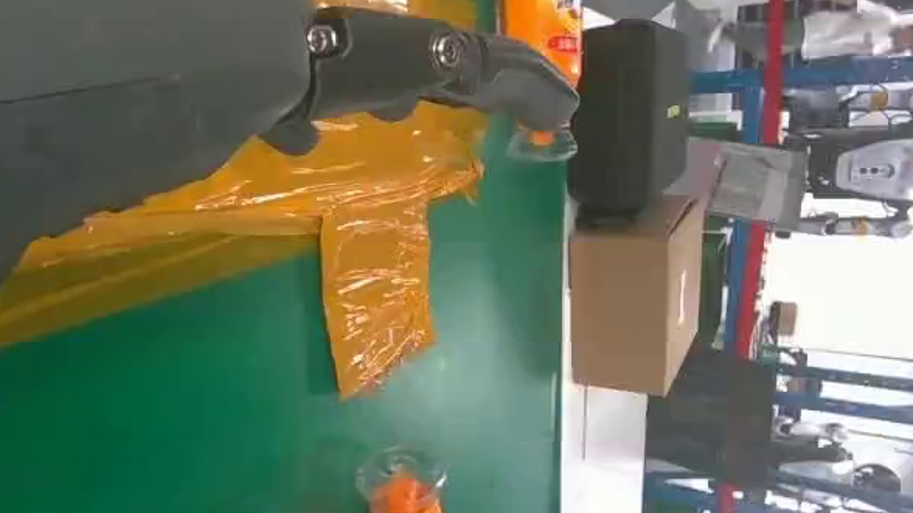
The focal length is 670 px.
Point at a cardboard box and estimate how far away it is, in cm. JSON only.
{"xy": [632, 261], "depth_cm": 78.1}
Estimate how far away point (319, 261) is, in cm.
40.7
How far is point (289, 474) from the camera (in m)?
0.399
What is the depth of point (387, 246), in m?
0.454
